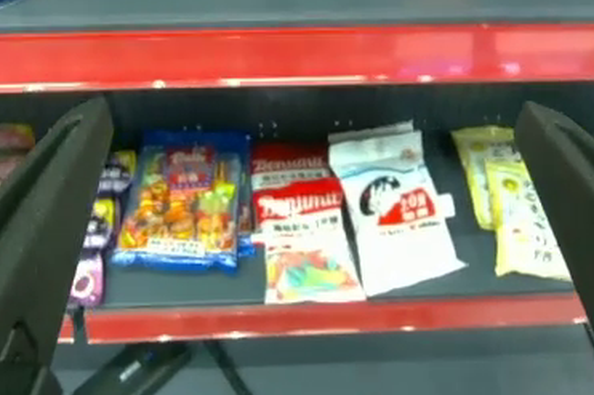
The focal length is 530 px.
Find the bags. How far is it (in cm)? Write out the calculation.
Position in the image: (295, 221)
Endpoints: (302, 181), (315, 299)
Size in the image = √((315 − 302)² + (299 − 181)²) = 119 px
Physical size ≈ 16.1 cm
Distance from the camera = focal length × physical size ÷ size in the image = 530 × 16.1 ÷ 119 = 71.7 cm
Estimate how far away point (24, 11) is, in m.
0.382
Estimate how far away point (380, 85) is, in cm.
79.3
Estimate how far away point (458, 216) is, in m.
0.752
